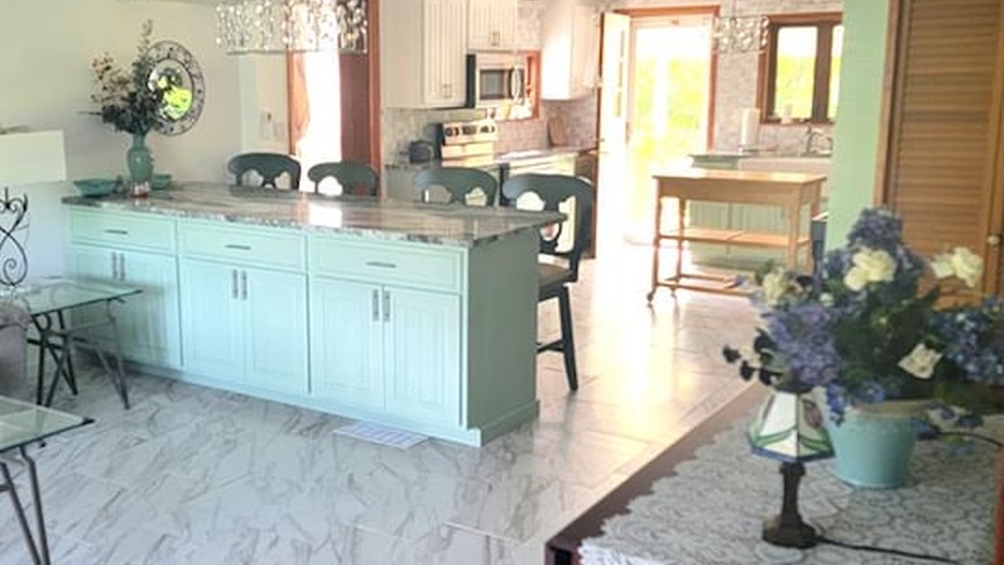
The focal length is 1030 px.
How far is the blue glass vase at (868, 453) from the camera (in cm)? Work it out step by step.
Opposite edges: (828, 430), (918, 430)
Actual size ≈ 16.7 cm
Size in the image = 918 - 828 = 90 px
Depth = focal length * actual size / size in the image = 1030 * 16.7 / 90 = 191.1 cm
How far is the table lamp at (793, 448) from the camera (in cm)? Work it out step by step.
Opposite edges: (782, 389), (806, 550)
Actual size ≈ 27.6 cm
Size in the image = sqrt((806 - 782)^2 + (550 - 389)^2) = 163 px
Depth = focal length * actual size / size in the image = 1030 * 27.6 / 163 = 174.4 cm
